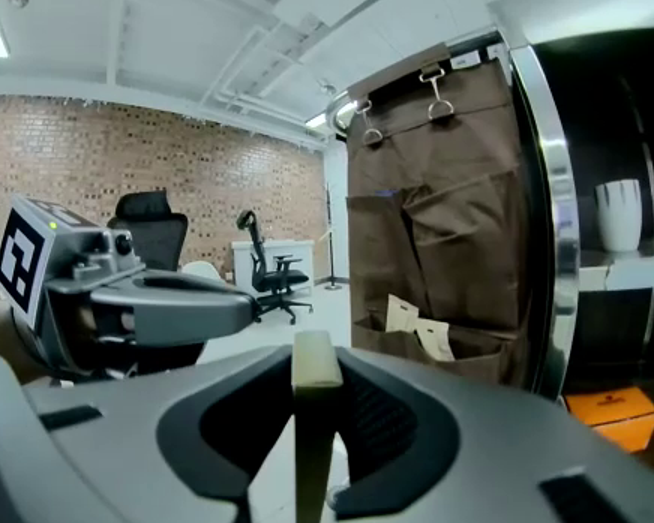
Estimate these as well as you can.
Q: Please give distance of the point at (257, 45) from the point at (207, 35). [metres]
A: 0.54
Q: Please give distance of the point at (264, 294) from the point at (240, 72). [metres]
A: 2.66
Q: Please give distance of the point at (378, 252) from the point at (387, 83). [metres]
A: 0.24
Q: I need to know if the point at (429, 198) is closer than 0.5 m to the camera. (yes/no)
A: Yes
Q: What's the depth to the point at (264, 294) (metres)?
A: 2.52
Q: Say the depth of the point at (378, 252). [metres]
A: 0.32
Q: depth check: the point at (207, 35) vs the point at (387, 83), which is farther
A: point at (207, 35)
